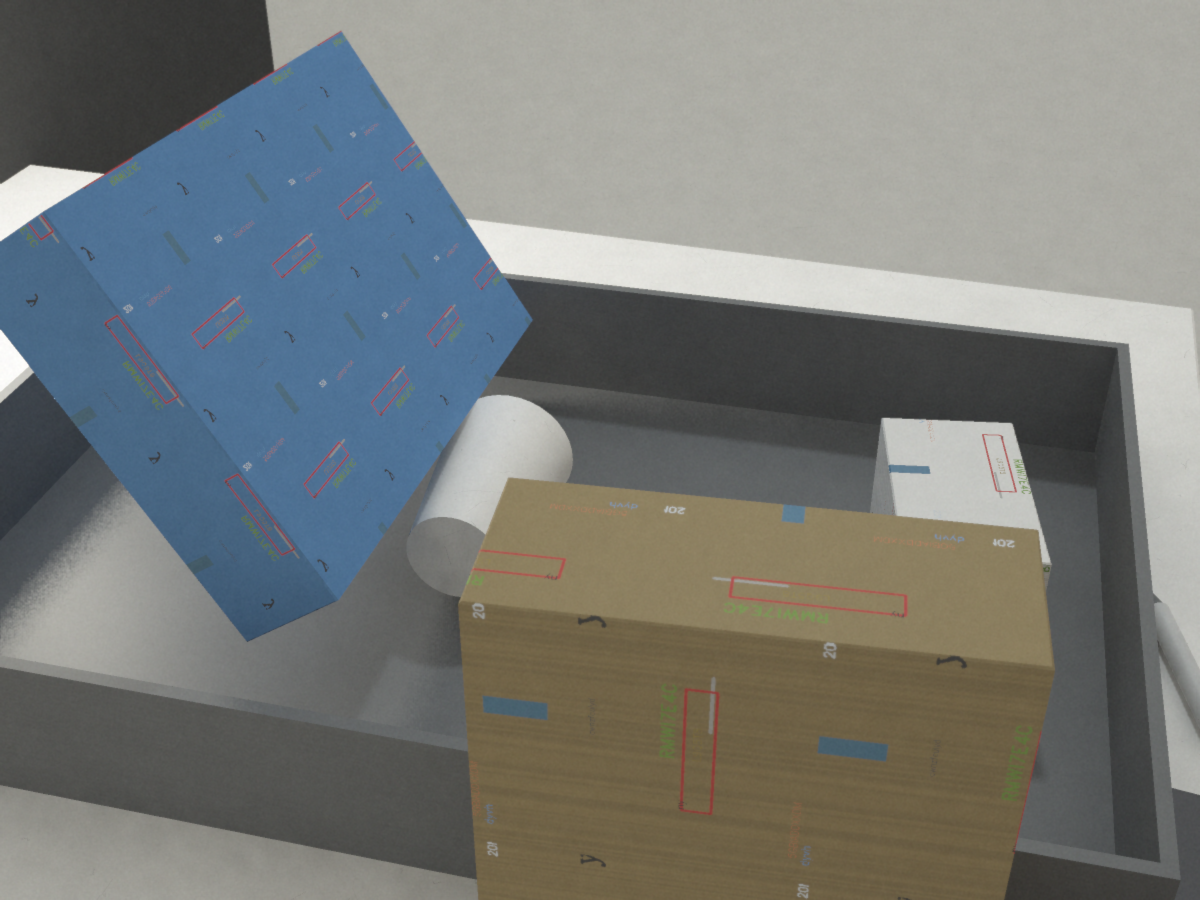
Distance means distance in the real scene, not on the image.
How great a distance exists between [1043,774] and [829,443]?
0.279m

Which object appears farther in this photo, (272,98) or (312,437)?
(272,98)

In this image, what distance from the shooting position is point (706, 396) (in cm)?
94.0

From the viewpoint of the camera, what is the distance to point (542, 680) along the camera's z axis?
1.435ft

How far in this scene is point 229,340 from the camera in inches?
25.86

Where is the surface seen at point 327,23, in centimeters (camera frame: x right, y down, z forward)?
(-78.8, -123.3, 433.0)

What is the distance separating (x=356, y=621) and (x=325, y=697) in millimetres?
57

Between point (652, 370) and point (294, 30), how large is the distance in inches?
143.49

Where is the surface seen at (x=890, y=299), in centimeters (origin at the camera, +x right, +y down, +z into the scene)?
(20.7, -10.7, 106.5)

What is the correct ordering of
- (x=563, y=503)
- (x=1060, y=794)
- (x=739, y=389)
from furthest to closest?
(x=739, y=389) → (x=1060, y=794) → (x=563, y=503)

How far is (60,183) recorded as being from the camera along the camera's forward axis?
1235mm

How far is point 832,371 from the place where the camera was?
909 millimetres

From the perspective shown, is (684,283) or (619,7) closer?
(684,283)

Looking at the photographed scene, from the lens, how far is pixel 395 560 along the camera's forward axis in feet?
2.654

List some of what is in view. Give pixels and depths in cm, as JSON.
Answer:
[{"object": "box", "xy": [266, 330], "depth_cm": 68.2}]

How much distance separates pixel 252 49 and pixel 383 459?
1.021 m

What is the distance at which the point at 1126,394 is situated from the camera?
814 millimetres

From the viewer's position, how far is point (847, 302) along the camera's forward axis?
1061 mm
